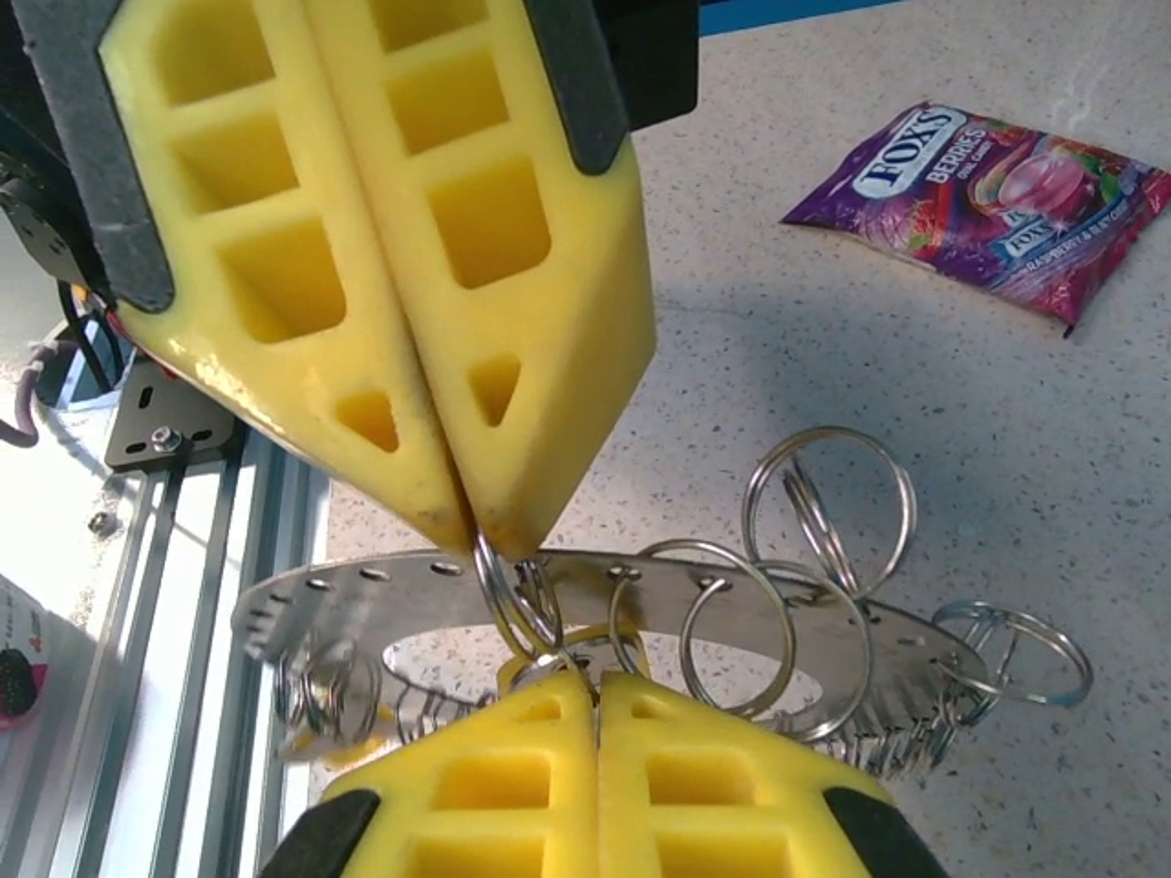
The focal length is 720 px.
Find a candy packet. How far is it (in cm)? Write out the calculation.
Pixel: (1027, 214)
Opposite edges: (853, 151), (1126, 252)
Size in pixels = sqrt((1126 - 853)^2 + (252 - 151)^2) = 291 px
Real size ≈ 16.1 cm
Distance = focal length * real size / size in pixels = 720 * 16.1 / 291 = 39.8 cm
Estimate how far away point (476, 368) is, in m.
0.066
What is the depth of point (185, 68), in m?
0.069
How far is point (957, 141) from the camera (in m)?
0.405
